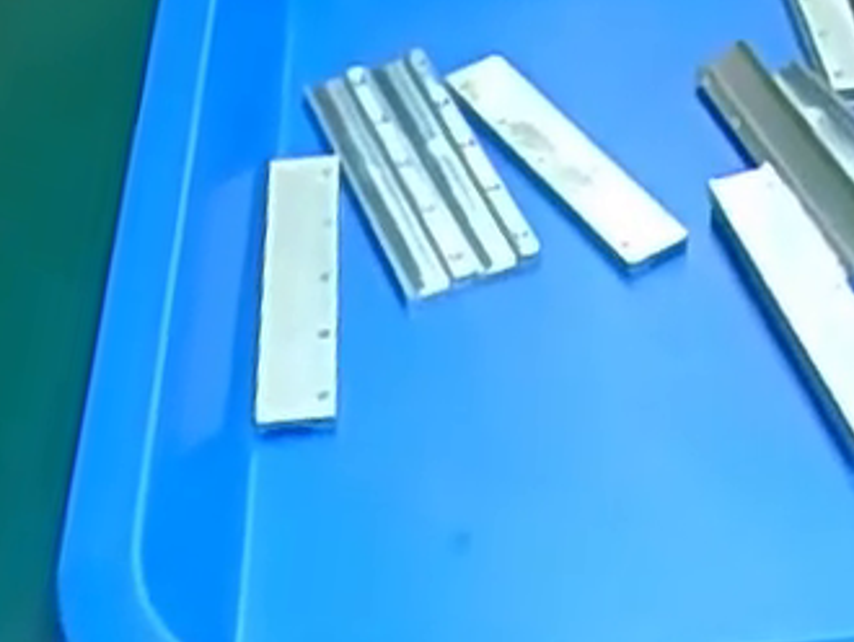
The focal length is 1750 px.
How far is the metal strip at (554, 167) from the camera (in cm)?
41.9
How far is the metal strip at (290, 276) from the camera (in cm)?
38.8
